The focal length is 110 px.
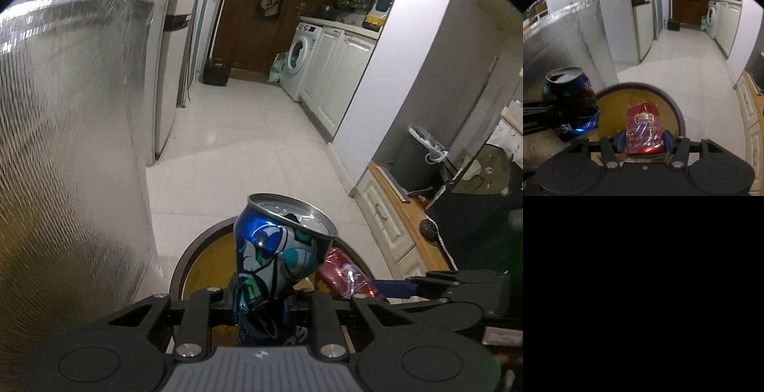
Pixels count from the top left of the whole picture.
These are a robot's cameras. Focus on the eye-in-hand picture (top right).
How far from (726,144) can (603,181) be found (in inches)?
34.23

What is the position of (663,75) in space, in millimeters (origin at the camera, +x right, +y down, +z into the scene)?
(162, -286, 1056)

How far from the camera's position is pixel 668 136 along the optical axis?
114 millimetres

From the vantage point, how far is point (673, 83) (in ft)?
3.22

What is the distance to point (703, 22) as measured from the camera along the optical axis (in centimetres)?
184.2

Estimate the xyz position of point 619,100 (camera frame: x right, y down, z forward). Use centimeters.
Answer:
(-7.6, -1.2, 31.9)

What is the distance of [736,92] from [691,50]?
847 mm

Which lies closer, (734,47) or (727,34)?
(734,47)

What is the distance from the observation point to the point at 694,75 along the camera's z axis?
1039 mm

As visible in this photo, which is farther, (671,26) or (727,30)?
(671,26)

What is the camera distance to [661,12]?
141.6cm

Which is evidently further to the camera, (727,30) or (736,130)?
(727,30)

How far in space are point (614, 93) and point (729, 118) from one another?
89.3 cm

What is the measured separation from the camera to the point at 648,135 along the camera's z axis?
0.12 m

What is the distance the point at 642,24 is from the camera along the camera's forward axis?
0.92 meters

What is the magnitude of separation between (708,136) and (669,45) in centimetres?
132.9

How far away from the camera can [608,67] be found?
0.46 metres

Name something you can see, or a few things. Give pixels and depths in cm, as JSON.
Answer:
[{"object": "round bin", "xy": [679, 113], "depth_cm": 22.3}, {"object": "red packet", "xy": [643, 128], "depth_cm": 13.2}]
